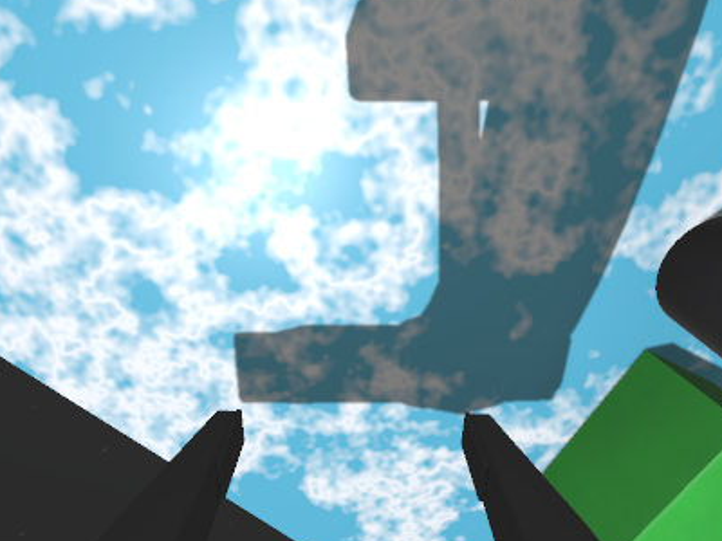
How far into the scene is the block at x=677, y=475, counting from the camera? A rough figure will do. Answer: Around 148 mm.
I'm trying to figure out how much farther back the spot at pixel x=630, y=388 is than the spot at pixel x=262, y=13. Any idea? A rough figure will do. Answer: 52 mm behind.
The spot at pixel x=578, y=507 and the spot at pixel x=64, y=127: which of them is farther from the lens? Answer: The spot at pixel x=578, y=507, I'd say.
Give me the range from the camera to the spot at pixel x=401, y=249. A rough figure will do. Answer: Roughly 157 mm.
If I'm looking through this camera, how far away is the spot at pixel x=172, y=128? A rough figure will do. Answer: That's 137 mm.
Compute the norm of the vector from the spot at pixel x=630, y=388 to the block at x=677, y=475. A rough figure will do. Answer: That's roughly 37 mm.
In this picture, how far from the camera is the spot at pixel x=379, y=186? A rough figure will do. Answer: Looks like 147 mm.
